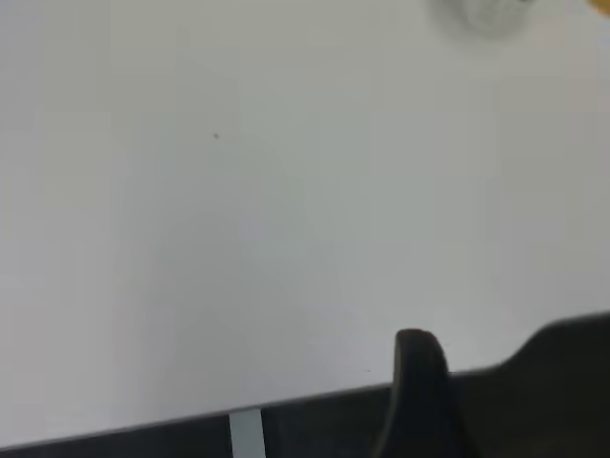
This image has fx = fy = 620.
Question: What's the camera's distance to the cup near (484, 2) (mm)?
Answer: 555

Question: In terms of distance to the camera, which is greater: the surface at (415, 185) or the surface at (243, 422)?
Answer: surface at (243, 422)

Question: Guess how far the surface at (606, 246) is from the lens. (Unit: mm)
Answer: 494

Question: Range to the surface at (548, 27) (mm)?
Answer: 583

Question: Need to know if the surface at (361, 13) is further from the camera than the surface at (182, 250).
Answer: yes

